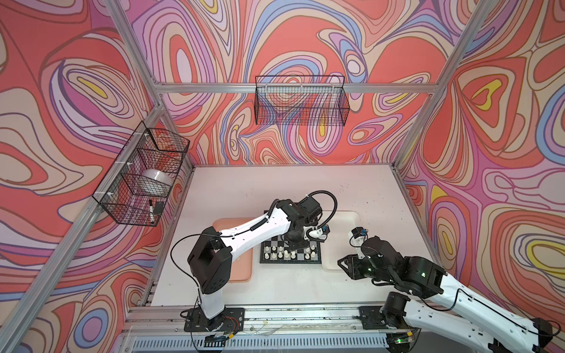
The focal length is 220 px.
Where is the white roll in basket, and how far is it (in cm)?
(154, 181), 71.1 cm
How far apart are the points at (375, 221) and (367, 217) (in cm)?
4.2
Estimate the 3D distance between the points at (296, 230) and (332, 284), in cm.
36.2
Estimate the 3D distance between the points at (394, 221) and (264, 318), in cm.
71.0
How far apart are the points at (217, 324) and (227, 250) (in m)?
0.370
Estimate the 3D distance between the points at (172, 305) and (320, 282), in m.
0.549
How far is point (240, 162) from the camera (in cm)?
125.8
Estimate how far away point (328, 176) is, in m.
1.225
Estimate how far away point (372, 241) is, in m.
0.562
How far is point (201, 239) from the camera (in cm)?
47.7
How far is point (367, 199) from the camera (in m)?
1.098
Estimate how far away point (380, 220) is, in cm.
101.3
